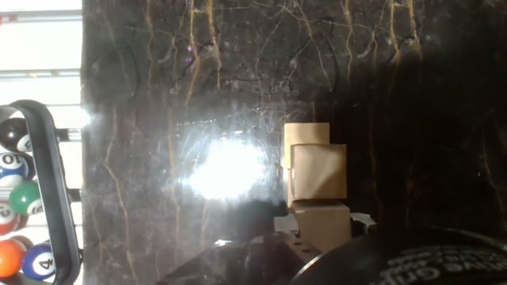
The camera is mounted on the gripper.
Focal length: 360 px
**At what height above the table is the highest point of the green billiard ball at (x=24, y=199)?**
1.7 cm

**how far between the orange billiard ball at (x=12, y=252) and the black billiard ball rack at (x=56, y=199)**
4.6 cm

